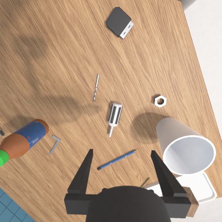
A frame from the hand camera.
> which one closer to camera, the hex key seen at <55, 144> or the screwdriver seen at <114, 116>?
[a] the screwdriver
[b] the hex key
a
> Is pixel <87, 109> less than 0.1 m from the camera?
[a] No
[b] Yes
a
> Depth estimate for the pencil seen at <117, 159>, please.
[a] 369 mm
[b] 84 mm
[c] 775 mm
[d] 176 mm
a
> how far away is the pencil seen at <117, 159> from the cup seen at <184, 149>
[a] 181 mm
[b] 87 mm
a
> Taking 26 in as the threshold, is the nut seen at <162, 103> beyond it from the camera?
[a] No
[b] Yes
a
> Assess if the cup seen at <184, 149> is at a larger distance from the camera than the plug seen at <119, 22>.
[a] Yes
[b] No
a
